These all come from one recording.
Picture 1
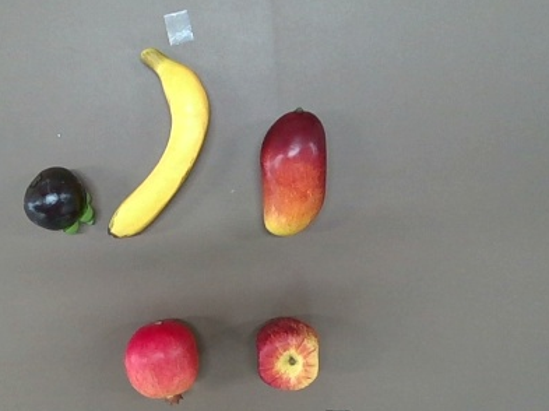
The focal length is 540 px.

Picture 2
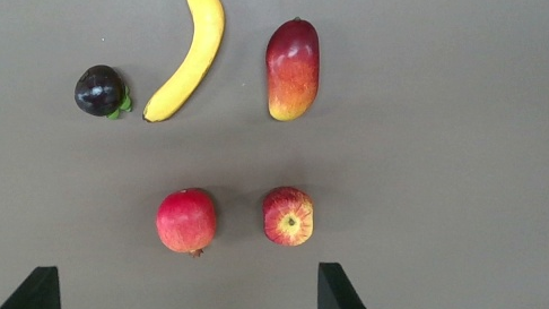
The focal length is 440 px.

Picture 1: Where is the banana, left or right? left
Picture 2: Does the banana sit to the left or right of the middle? left
